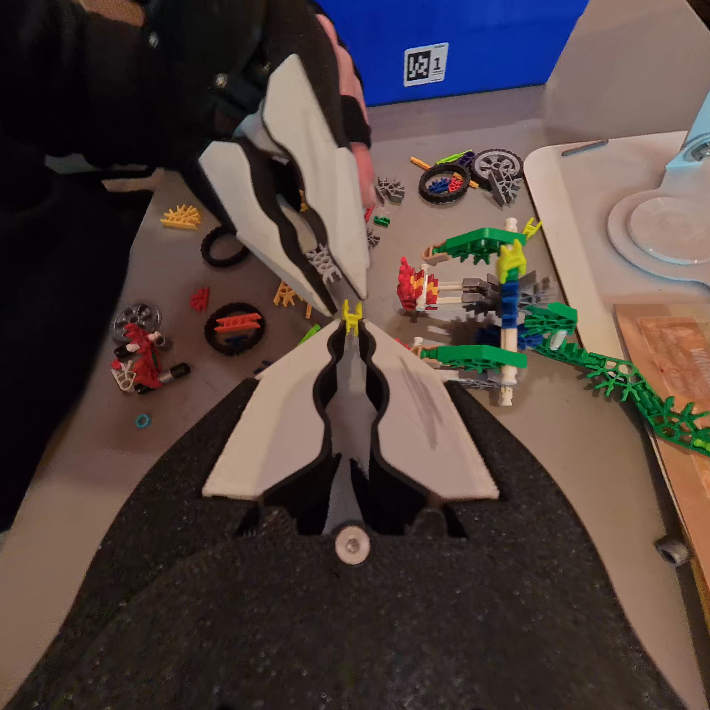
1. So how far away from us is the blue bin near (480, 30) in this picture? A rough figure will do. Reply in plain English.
About 270 millimetres.
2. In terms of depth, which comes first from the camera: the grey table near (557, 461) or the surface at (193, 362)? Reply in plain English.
It's the grey table near (557, 461).
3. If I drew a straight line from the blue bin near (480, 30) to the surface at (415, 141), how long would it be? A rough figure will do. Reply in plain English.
Just about 99 millimetres.
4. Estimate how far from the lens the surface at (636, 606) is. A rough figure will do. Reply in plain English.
I'd say 149 millimetres.
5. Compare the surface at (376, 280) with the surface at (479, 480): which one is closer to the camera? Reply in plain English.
I'd say the surface at (479, 480).
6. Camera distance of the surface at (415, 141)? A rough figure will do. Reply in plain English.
The camera is 300 millimetres from the surface at (415, 141).
